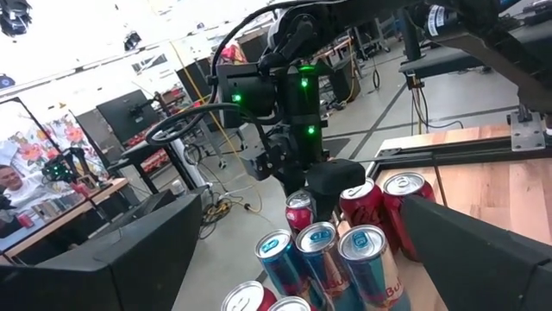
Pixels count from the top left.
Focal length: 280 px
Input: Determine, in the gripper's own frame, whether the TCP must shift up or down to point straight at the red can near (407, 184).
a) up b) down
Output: b
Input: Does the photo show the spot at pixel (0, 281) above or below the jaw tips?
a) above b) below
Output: b
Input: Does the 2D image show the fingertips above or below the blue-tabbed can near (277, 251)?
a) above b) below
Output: a
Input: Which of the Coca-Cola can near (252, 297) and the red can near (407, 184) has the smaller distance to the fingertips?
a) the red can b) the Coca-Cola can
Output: b
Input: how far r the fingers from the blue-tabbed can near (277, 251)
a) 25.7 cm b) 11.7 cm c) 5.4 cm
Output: a
